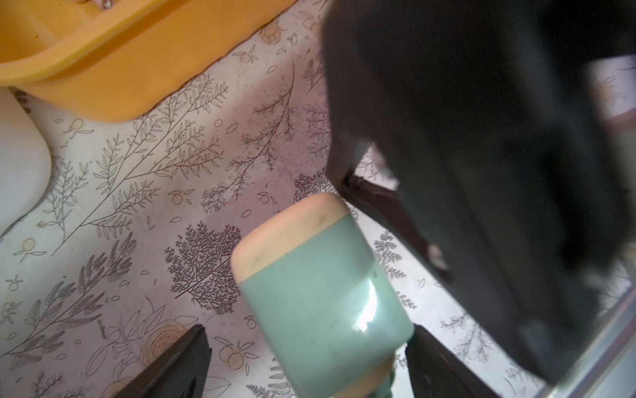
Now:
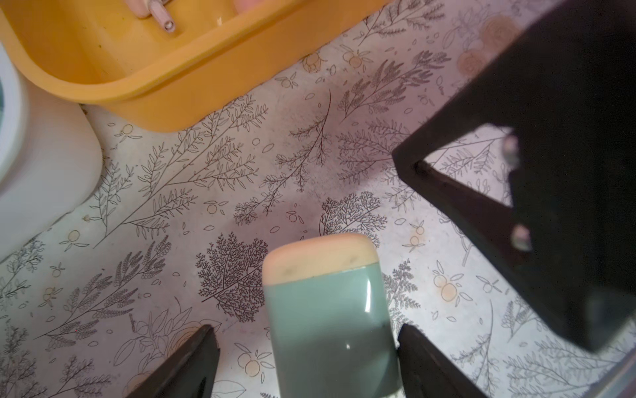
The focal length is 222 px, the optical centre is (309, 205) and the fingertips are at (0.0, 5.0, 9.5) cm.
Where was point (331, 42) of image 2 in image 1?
[289, 10]
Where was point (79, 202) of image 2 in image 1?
[29, 208]
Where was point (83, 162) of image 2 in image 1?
[28, 162]
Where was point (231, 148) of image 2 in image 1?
[192, 132]
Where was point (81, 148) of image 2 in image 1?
[23, 146]
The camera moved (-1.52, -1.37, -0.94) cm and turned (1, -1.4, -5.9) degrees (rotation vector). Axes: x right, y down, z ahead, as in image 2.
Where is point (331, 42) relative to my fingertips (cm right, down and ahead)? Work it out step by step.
Match in image 1: (289, 10)
Lens distortion: small
With the camera's turn undone = (289, 10) rotated by (-1, 1.4, 5.9) degrees = (314, 16)
Parallax in y = 16 − 42 = -26 px
Pixels from centre = 16 − 205 = -189 px
Depth = (focal length × move down − pixels from centre × move ahead) ÷ parallax = (222 × (-1.37) − (-189) × (-0.94)) ÷ (-26) = (-304.14 − 177.66) ÷ (-26) = -481.8 ÷ (-26) = 18.5 cm
Right of the camera ≈ 1.8 cm
Down from the camera ≈ -12.7 cm
From the fingertips = (right, down, depth) − fingertips = (1.8, -12.7, 18.5) − (0.0, 5.0, 9.5) = (1.8, -17.7, 9.0) cm
If I closed now, would that point be between the fingertips? no
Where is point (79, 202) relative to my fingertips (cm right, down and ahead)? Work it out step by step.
Match in image 1: (29, 208)
Lens distortion: small
With the camera's turn undone = (29, 208) rotated by (-1, 1.4, 5.9) degrees = (44, 184)
Parallax in x = 44 − 79 = -35 px
Pixels from centre = 44 − 309 = -265 px
Depth = (focal length × move right − pixels from centre × move ahead) ÷ parallax = (222 × (-1.52) − (-265) × (-0.94)) ÷ (-35) = (-337.44 − 249.1) ÷ (-35) = -586.54 ÷ (-35) = 16.8 cm
Right of the camera = (x − centre x) × depth ÷ focal length = (79 − 309) × 16.8 ÷ 222 = -17.4 cm
Down from the camera = (y − centre y) × depth ÷ focal length = (202 − 205) × 16.8 ÷ 222 = -0.2 cm
From the fingertips = (right, down, depth) − fingertips = (-17.4, -0.2, 16.8) − (0.0, 5.0, 9.5) = (-17.4, -5.2, 7.3) cm
If I closed now, would that point be between the fingertips? no
